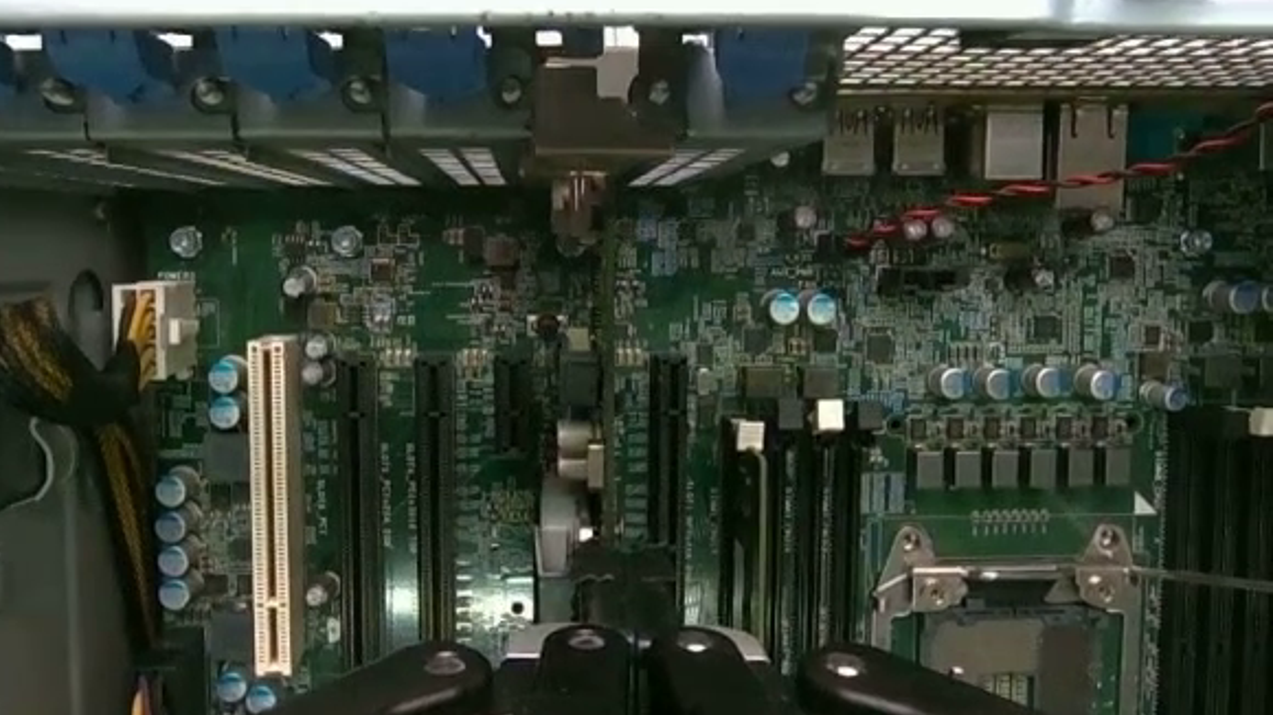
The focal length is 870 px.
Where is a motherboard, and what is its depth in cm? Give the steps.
Location: (894, 444)
Edge pixels: (160, 428), (1167, 454)
Span in pixels = √((1167 - 160)² + (454 - 428)²) = 1007 px
Real span ≈ 27.4 cm
Distance = focal length · real span / span in pixels = 870 · 27.4 / 1007 = 23.7 cm
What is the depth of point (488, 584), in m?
0.231
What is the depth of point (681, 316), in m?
0.230
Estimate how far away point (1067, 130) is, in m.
0.202
